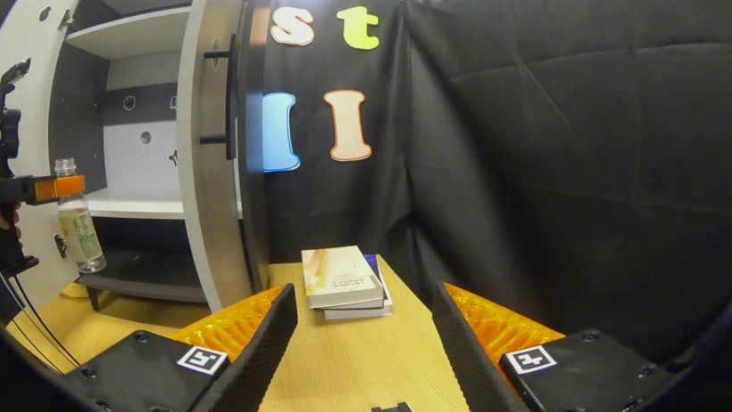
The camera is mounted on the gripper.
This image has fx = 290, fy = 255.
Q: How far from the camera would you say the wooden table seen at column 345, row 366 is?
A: 51.7 cm
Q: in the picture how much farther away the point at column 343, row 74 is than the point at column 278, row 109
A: 14.9 cm
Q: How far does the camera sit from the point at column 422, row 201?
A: 106.6 cm
